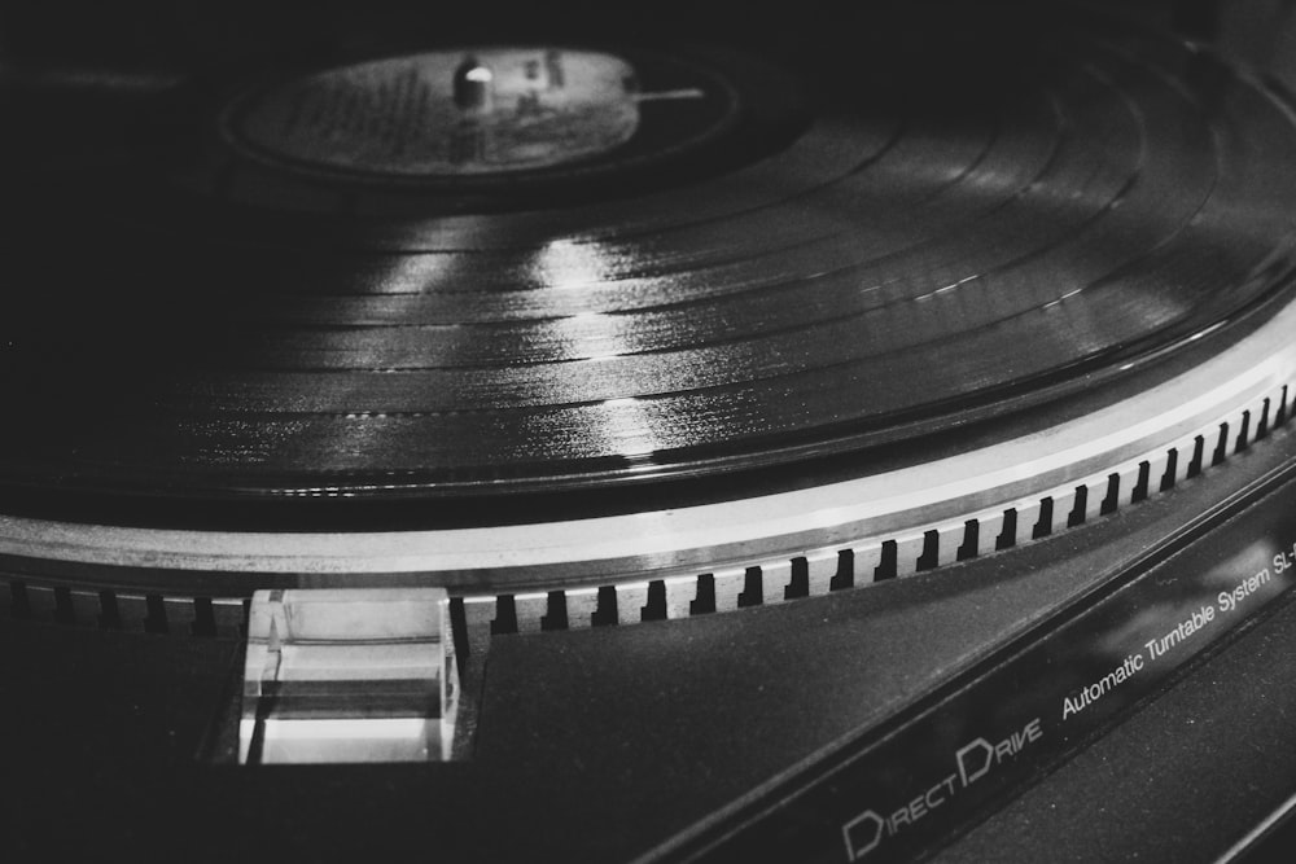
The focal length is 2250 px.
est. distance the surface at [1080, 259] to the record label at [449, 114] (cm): 17.5
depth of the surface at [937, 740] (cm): 32.9
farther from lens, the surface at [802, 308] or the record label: record label
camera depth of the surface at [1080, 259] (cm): 39.3
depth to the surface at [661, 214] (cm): 42.4
